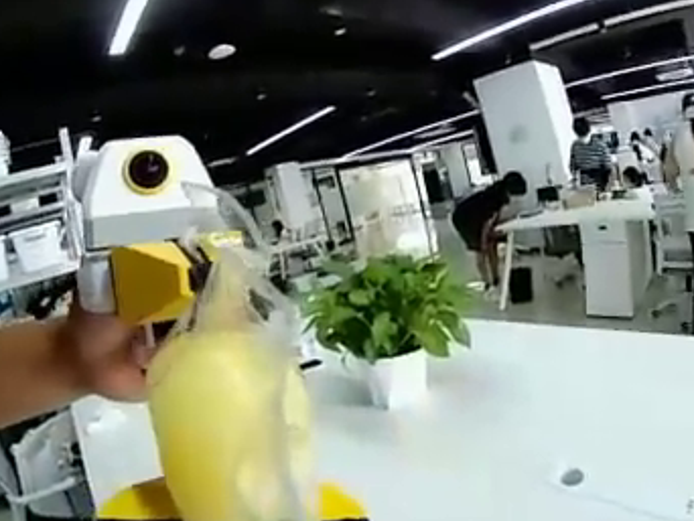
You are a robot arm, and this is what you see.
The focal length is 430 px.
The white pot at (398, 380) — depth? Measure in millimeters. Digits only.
854
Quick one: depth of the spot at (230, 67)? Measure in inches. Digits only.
147.6
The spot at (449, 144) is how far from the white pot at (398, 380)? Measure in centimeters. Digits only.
556.6
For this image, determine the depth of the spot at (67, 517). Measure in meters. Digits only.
0.988
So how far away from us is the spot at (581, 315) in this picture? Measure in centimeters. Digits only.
296.9
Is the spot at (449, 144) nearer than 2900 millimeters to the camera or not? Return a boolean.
false
